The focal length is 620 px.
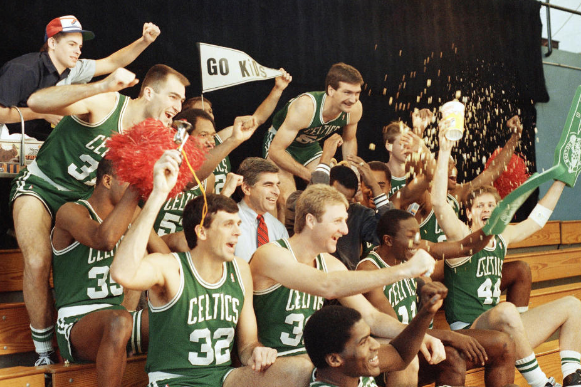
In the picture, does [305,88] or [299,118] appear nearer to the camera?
[299,118]

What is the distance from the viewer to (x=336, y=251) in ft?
11.2

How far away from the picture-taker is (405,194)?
155 inches

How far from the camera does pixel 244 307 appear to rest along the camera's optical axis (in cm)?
239

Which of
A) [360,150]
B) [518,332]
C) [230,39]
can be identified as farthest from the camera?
[360,150]

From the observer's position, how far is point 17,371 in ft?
7.91

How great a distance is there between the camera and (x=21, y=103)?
317cm

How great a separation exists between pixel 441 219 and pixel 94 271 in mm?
1801

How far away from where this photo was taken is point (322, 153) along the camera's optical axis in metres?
3.94

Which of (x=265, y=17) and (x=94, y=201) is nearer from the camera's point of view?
(x=94, y=201)

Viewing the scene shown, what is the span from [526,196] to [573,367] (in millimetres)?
912

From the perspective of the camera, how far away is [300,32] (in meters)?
4.96

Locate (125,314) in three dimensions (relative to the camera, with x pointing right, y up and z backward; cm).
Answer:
(-61, -45, -227)

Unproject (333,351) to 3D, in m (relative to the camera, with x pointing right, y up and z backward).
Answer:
(0.15, -0.54, -2.10)

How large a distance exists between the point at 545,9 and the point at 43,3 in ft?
17.4

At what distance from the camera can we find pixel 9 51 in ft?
12.0

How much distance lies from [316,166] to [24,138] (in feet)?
6.18

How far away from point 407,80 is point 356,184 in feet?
8.12

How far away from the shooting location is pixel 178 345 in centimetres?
220

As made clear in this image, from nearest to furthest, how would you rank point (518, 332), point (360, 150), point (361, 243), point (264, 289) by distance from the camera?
1. point (264, 289)
2. point (518, 332)
3. point (361, 243)
4. point (360, 150)

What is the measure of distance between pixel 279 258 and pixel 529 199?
196 inches

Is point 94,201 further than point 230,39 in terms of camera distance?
No

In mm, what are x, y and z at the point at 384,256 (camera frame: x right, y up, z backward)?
(470, -313, -3069)
